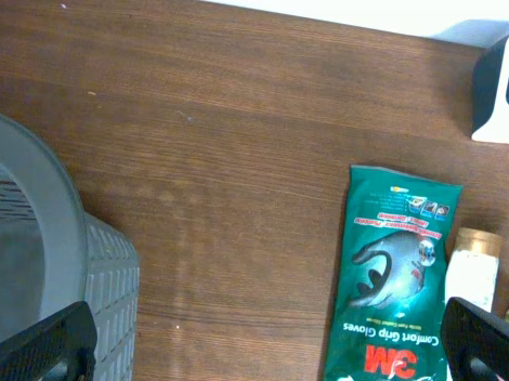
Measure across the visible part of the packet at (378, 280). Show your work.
Actual size ≈ 12.5 cm
Opposite edges: (339, 277), (443, 285)
Size in pixels = √((443 - 339)² + (285 - 277)²) = 104 px
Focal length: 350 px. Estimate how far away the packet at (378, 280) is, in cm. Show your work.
Distance from the camera = focal length × actual size / size in pixels = 350 × 12.5 / 104 = 42.1 cm
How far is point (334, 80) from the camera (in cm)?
47.8
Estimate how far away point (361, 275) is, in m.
0.43
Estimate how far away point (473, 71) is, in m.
0.49
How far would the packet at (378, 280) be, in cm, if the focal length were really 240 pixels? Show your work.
Distance from the camera = focal length × actual size / size in pixels = 240 × 12.5 / 104 = 28.8 cm
